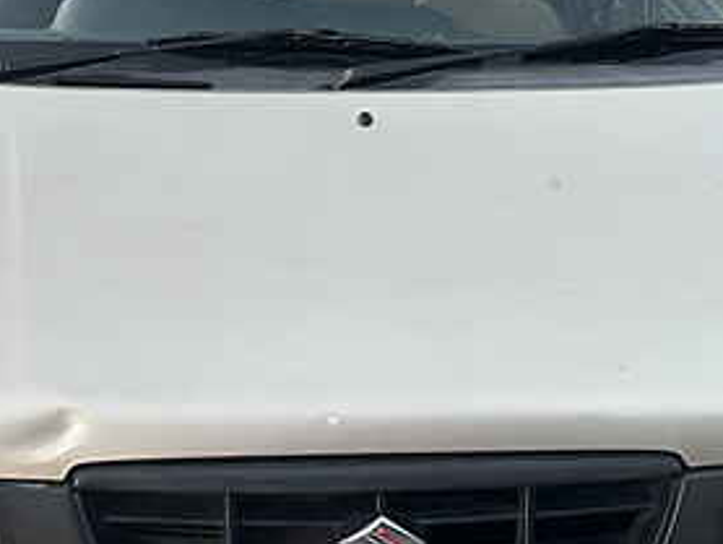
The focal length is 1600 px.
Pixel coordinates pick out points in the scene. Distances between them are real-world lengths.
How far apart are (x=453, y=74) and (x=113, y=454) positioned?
3.63 feet

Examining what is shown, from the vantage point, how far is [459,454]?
73.0 inches

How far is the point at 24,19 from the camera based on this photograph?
2895mm

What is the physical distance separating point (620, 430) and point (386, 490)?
0.93 ft

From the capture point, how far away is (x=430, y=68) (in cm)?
272

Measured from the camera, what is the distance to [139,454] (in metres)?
1.85

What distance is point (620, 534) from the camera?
191cm

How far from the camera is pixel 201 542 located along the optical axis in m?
1.87

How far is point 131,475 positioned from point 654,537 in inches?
24.4

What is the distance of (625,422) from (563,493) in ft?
0.36

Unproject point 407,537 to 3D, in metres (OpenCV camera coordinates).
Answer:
(0.05, 0.31, 1.85)

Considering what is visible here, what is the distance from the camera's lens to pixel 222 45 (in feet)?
9.10

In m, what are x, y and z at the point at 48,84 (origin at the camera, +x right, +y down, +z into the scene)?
(-0.52, -0.31, 2.69)

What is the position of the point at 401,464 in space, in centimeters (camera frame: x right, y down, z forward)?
(5, 22, 185)

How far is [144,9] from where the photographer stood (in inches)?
113

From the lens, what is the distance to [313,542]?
6.14 feet
